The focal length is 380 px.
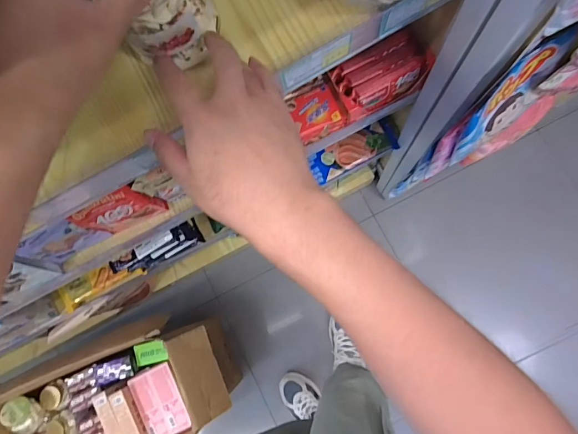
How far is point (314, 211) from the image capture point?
0.811ft

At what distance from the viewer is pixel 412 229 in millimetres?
2042

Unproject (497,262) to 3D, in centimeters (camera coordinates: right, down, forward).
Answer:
(92.8, 20.4, 171.2)

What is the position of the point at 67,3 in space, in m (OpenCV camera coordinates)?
(-0.131, -0.126, 0.226)

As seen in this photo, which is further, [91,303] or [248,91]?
[91,303]

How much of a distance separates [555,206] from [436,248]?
65.2 centimetres

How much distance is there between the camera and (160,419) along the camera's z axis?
1.00 metres

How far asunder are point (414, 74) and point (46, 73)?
1.521 ft

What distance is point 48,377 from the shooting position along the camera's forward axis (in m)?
1.11

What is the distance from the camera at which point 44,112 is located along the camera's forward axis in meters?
0.23

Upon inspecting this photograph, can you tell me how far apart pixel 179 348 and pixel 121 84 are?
700mm

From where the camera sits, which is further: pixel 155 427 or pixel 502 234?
pixel 502 234

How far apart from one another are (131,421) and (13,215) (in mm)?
953

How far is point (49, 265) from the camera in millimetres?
578

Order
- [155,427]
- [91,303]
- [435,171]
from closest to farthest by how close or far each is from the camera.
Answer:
1. [435,171]
2. [91,303]
3. [155,427]

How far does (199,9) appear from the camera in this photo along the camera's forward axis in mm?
321

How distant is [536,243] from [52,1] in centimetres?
171.8

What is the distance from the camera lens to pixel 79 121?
368 mm

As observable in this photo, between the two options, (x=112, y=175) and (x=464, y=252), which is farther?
(x=464, y=252)

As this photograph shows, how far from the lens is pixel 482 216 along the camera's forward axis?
66.26 inches

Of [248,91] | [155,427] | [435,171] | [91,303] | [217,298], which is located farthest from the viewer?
[217,298]

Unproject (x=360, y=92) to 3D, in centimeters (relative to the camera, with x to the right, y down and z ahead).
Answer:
(10.0, -17.4, 53.9)

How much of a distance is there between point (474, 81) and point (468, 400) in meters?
0.35
